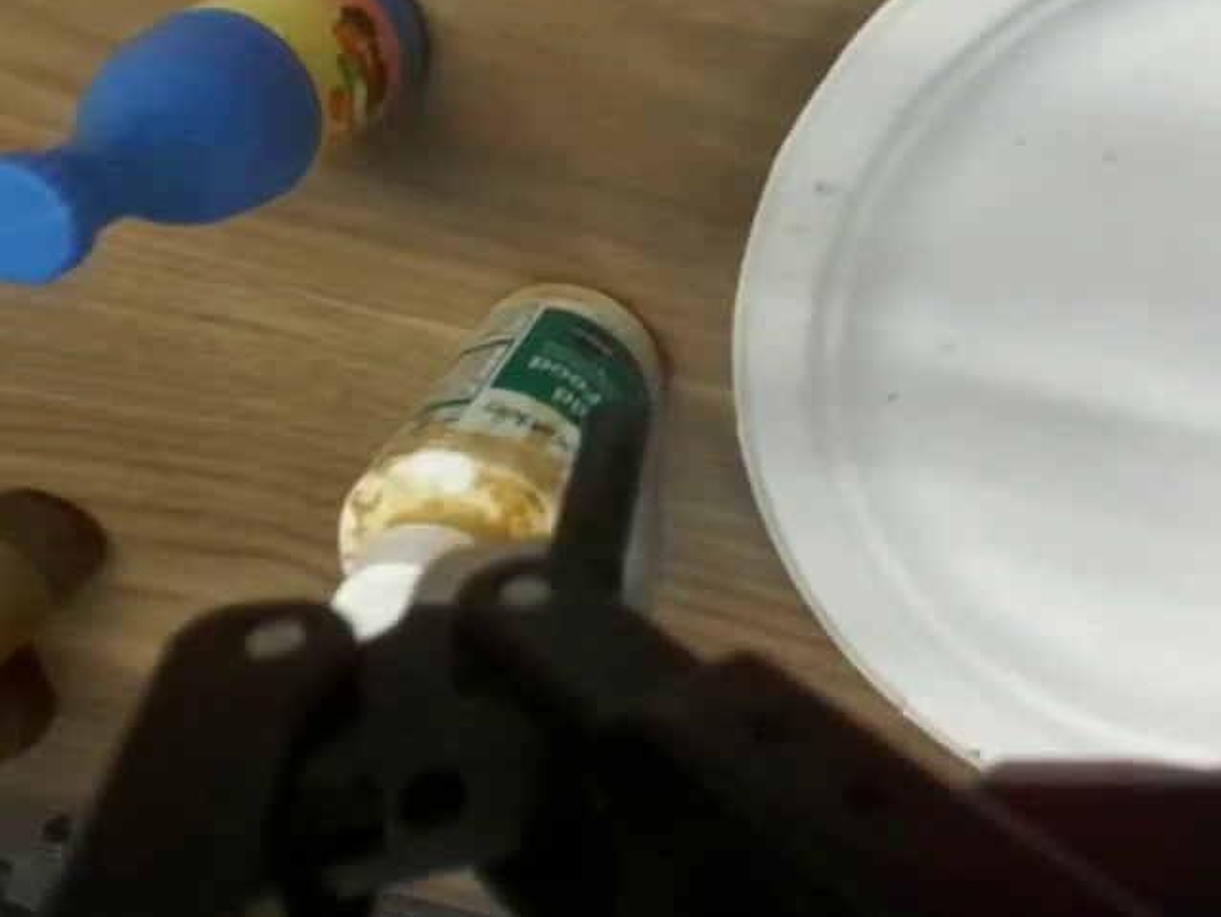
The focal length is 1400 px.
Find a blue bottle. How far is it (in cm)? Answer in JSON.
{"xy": [284, 64], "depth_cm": 22.5}
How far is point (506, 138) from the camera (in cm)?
28.5
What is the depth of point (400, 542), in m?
0.221
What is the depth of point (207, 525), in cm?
33.3
